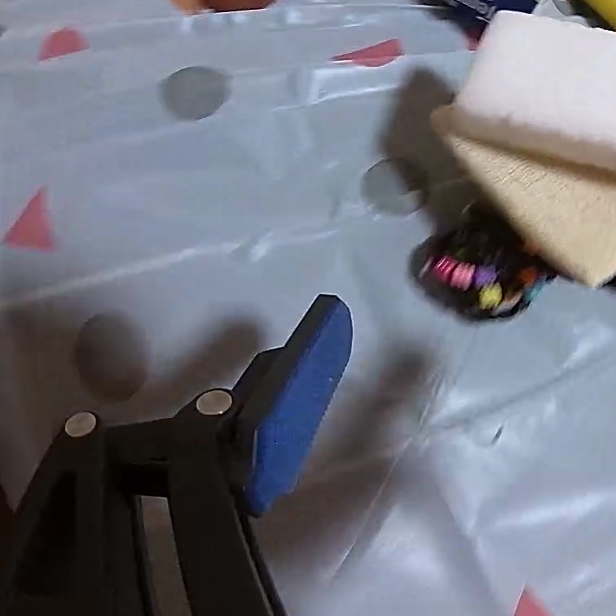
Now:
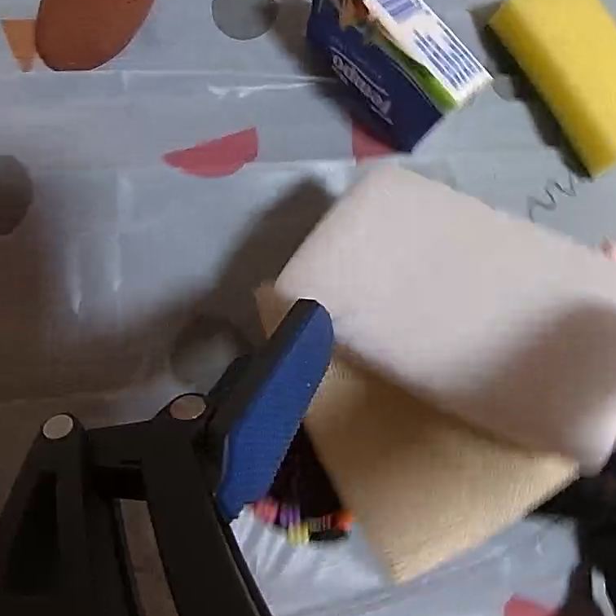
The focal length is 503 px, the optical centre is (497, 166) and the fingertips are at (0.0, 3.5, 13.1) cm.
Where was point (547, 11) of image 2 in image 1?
out of view
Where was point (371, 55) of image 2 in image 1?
out of view
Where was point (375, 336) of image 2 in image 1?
[538, 116]
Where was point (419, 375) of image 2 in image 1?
[574, 133]
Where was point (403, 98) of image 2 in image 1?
out of view
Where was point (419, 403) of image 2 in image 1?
[572, 165]
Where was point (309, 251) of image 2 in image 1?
[477, 71]
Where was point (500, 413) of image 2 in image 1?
out of view
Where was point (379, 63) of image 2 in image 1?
out of view
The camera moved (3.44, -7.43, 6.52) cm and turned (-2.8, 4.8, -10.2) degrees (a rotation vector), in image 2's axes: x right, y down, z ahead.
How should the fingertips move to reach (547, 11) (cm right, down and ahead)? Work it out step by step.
Same point in image 1: out of view, so can't triangulate
Estimated depth ≈ 25.1 cm
Right of the camera ≈ 2.6 cm
Down from the camera ≈ -8.0 cm
Offset = (right, down, depth) - fingertips = (2.6, -8.0, 25.1) - (0.0, 3.5, 13.1) = (2.6, -11.5, 12.0) cm
If I closed now, would that point be between the fingertips? no
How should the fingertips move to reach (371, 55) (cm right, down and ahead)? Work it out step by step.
Same point in image 1: out of view, so can't triangulate
Estimated depth ≈ 17.6 cm
Right of the camera ≈ -4.6 cm
Down from the camera ≈ -4.1 cm
Offset = (right, down, depth) - fingertips = (-4.6, -4.1, 17.6) - (0.0, 3.5, 13.1) = (-4.6, -7.6, 4.5) cm
If I closed now, would that point be between the fingertips? no
